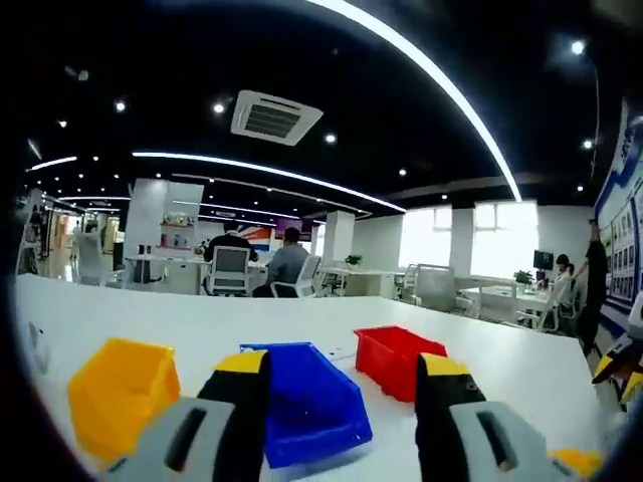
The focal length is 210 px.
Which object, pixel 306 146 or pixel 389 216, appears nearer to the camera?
pixel 306 146

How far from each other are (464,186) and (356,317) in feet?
13.557

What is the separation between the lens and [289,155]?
3.386 meters

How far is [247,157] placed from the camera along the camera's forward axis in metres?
3.320

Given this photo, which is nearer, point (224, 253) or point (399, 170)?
point (224, 253)

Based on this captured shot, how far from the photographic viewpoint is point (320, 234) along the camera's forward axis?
5812 mm

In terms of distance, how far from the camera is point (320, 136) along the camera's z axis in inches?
110.13

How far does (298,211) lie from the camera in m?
5.788

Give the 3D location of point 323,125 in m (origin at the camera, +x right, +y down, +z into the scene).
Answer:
(-0.183, -1.863, 2.516)

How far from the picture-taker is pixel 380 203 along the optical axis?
5.211 m

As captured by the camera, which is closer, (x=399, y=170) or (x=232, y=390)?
(x=232, y=390)

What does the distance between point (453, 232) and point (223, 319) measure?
503.4 centimetres

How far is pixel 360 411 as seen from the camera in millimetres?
183

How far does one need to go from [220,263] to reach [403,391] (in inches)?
96.32

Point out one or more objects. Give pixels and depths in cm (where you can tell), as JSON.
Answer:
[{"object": "yellow bin", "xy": [122, 396]}, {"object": "yellow block", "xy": [578, 462]}, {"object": "blue bin", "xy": [306, 396], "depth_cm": 26.4}, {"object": "red bin", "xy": [397, 359], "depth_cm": 28.1}, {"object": "white table", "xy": [152, 322]}]

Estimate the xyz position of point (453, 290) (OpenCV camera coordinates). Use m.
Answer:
(1.225, 0.328, 1.961)

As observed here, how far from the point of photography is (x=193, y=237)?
3.091 meters

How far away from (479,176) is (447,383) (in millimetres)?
4446
